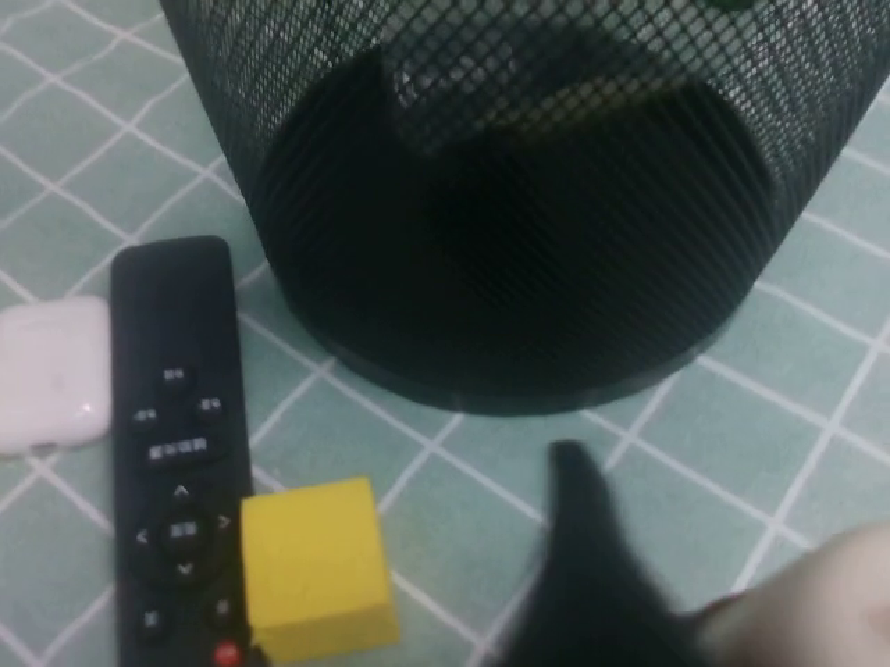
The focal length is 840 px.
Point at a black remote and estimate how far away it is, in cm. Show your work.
Pixel: (184, 482)
Edges: (115, 453), (248, 451)
Apparent size = sqrt((248 - 115)**2 + (453 - 451)**2) = 133 px
Actual size ~ 4.1 cm
Depth = focal length * actual size / apparent size = 840 * 4.1 / 133 = 25.9 cm
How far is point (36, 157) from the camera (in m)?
0.361
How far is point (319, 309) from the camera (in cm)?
26.4
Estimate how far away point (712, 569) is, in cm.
25.0
